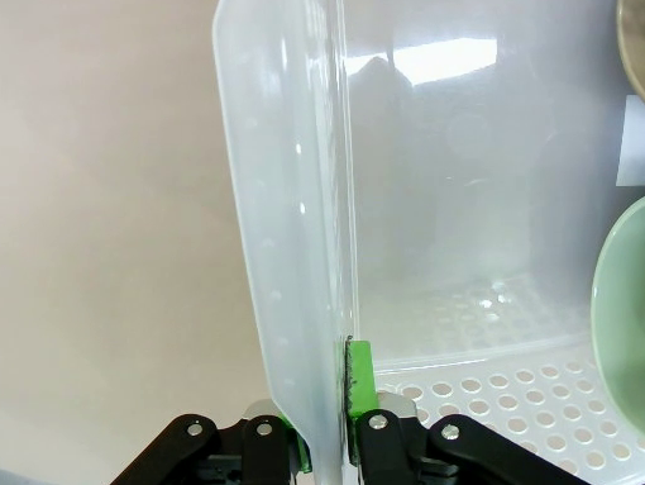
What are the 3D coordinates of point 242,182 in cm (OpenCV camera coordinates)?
(-1.3, -0.9, 7.1)

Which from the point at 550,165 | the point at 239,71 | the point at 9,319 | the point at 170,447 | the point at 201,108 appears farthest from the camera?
the point at 9,319

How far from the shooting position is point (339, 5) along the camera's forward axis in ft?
0.52

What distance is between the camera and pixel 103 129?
0.17 meters

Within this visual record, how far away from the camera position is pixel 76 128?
0.556ft

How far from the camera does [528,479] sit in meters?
0.08

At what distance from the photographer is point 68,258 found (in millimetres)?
201

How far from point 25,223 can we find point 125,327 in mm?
74

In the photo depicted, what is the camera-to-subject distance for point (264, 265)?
0.254 ft

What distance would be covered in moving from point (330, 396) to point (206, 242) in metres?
0.11

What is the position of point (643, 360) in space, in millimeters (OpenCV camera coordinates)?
(148, 55, 170)

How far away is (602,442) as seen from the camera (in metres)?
0.16

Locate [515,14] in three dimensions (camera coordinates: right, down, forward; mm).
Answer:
(78, -91, 158)

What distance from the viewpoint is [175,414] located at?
0.810 ft

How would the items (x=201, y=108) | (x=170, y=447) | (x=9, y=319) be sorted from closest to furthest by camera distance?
(x=170, y=447) → (x=201, y=108) → (x=9, y=319)

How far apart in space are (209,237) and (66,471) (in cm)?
27.7

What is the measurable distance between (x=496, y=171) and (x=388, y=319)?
0.09 meters

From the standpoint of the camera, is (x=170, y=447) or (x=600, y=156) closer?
(x=170, y=447)

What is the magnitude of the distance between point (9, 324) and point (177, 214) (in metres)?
0.15

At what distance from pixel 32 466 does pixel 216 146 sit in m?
0.35

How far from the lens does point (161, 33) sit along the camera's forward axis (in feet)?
0.49

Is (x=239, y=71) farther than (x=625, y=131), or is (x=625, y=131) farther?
(x=625, y=131)
